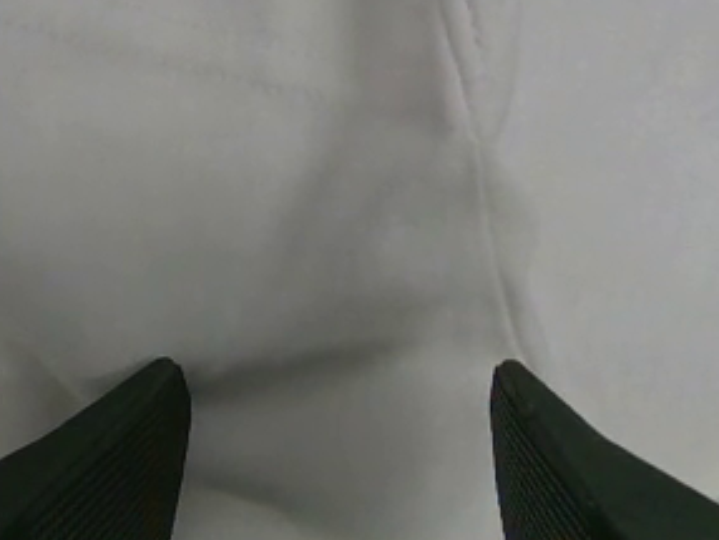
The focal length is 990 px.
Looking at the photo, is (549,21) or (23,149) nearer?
(23,149)

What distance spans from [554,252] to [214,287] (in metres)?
0.06

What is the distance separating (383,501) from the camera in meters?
0.17

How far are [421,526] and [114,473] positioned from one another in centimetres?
8.1

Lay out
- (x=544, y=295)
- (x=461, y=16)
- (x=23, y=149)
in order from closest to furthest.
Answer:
(x=23, y=149), (x=461, y=16), (x=544, y=295)

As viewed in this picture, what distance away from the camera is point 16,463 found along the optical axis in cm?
10.4

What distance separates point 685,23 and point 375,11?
6.0 cm

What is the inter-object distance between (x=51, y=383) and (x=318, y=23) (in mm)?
66

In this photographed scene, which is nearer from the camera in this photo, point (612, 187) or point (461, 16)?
point (461, 16)

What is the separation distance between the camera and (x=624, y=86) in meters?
0.17

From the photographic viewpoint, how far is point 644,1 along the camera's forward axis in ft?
0.55

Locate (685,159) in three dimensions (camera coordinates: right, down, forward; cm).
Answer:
(6.0, -2.1, 18.1)

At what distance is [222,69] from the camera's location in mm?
142

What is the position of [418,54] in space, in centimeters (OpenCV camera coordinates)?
(0.9, -3.4, 15.4)

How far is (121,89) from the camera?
0.14 metres

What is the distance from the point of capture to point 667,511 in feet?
0.29

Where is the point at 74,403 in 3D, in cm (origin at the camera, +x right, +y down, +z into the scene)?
(-4.3, 2.0, 14.7)

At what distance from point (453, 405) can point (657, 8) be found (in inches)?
3.06

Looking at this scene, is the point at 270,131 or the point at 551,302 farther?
the point at 551,302

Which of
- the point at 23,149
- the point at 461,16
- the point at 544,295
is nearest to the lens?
the point at 23,149

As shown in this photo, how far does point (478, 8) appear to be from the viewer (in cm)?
15.6

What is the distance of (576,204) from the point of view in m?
0.17
